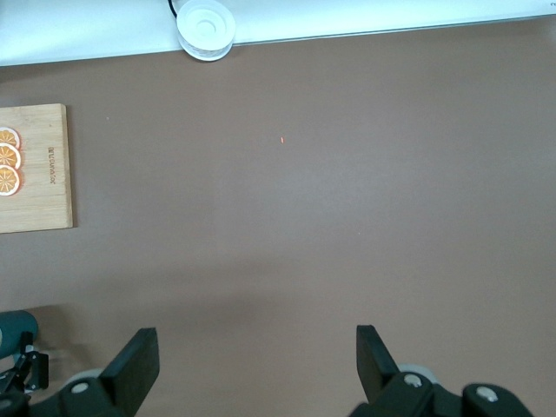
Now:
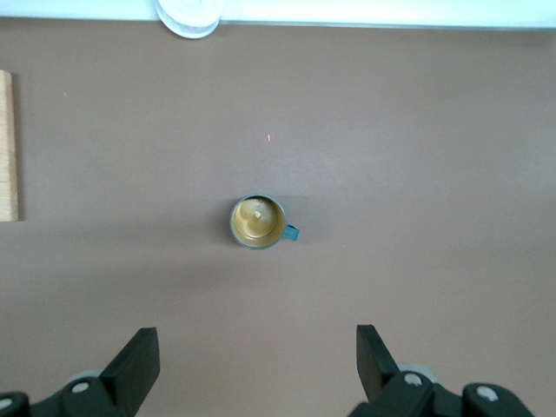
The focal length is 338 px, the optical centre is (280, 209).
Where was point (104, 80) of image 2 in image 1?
[139, 103]
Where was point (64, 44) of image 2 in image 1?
[106, 78]
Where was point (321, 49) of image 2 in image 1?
[323, 58]
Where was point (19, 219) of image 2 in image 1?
[73, 226]
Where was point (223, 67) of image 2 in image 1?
[238, 82]
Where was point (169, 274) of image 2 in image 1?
[200, 268]
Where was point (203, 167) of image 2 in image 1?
[225, 170]
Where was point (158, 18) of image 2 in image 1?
[181, 47]
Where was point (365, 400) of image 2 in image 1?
on the gripper
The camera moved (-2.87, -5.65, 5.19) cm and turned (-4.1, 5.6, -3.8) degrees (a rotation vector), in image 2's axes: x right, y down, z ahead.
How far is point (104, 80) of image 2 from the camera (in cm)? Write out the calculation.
Same point in image 1: (139, 103)
Lens distortion: small
Without the rotation = (139, 103) rotated by (4.1, -5.6, 3.8) degrees = (103, 59)
Disparity in y = 59 - 80 = -21 px
Pixels from centre = 59 - 209 = -150 px
Depth = (focal length * move down - pixels from centre * move ahead) / disparity = (338 * (-5.65) - (-150) * 5.19) / (-21) = (-1909.7 - (-778.5)) / (-21) = -1131.2 / (-21) = 53.9 cm
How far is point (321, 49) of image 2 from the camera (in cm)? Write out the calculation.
Same point in image 1: (323, 58)
Lens distortion: small
Without the rotation = (323, 58) rotated by (4.1, -5.6, 3.8) degrees = (302, 32)
Disparity in x = 302 - 321 = -19 px
Pixels from centre = 302 - 280 = 22 px
Depth = (focal length * move right - pixels from centre * move ahead) / disparity = (338 * (-2.87) - 22 * 5.19) / (-19) = (-970.06 - 114.18) / (-19) = -1084.24 / (-19) = 57.1 cm
